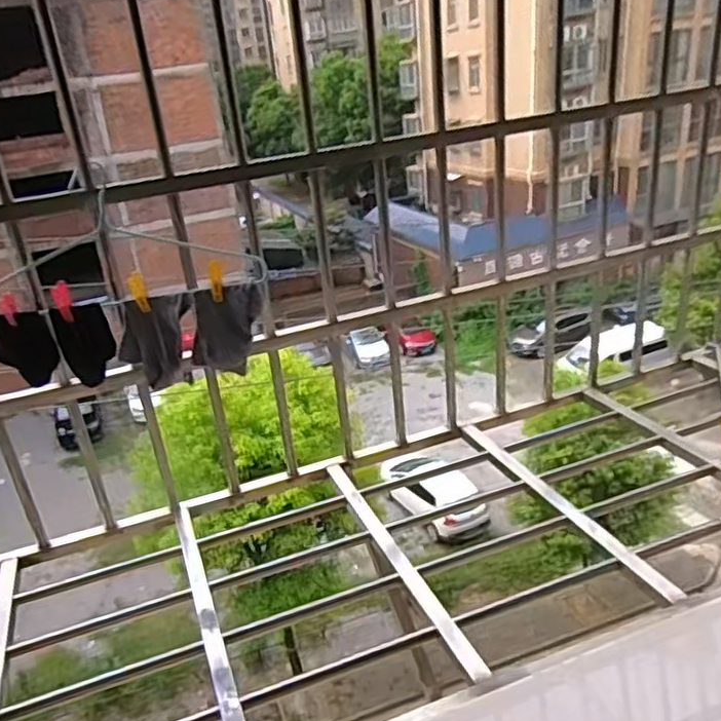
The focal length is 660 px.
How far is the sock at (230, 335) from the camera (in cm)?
92.9
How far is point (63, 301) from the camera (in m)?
0.924
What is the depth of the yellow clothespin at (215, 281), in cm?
90.4
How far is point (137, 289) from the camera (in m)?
0.907
